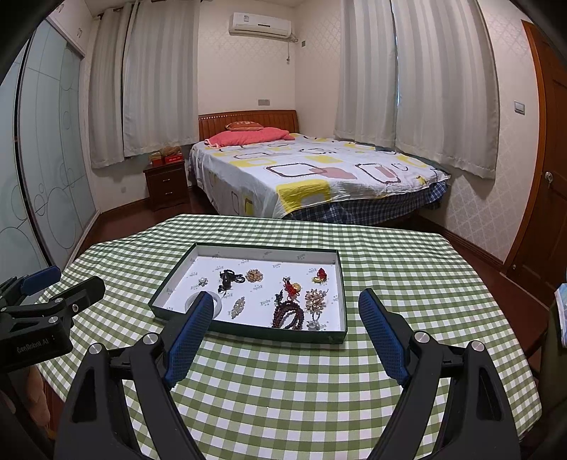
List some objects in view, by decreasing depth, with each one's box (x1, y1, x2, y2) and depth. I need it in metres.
red pillow: [225, 121, 264, 131], 2.119 m
red pillow: [205, 127, 295, 148], 2.031 m
wooden nightstand: [144, 161, 190, 211], 1.989 m
bed: [190, 110, 449, 226], 0.807 m
black cord jewelry: [218, 270, 246, 294], 0.429 m
red pendant: [284, 278, 298, 298], 0.392 m
silver brooch: [229, 297, 245, 319], 0.357 m
green shallow box: [148, 243, 347, 344], 0.353 m
white bangle: [185, 291, 222, 319], 0.351 m
bed: [40, 215, 541, 460], 0.218 m

